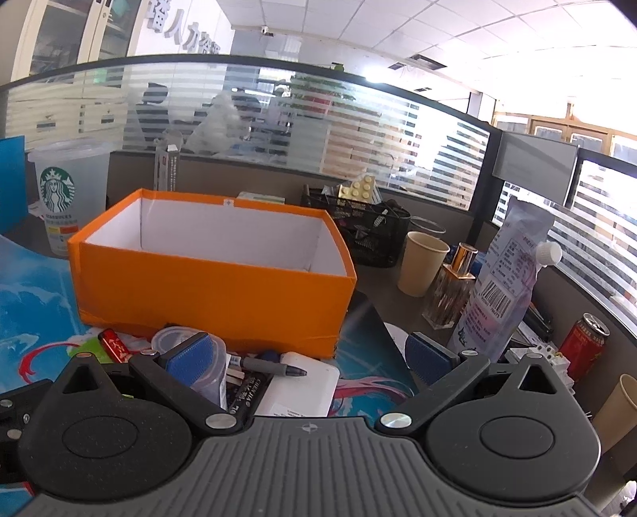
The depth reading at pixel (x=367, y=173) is 0.59 m.
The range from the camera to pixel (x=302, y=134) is 0.55 m.
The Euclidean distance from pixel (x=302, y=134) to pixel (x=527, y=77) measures 4.48 m.
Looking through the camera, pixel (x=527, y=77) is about 2.68 m away.
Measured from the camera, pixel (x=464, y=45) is 2.66 m away.
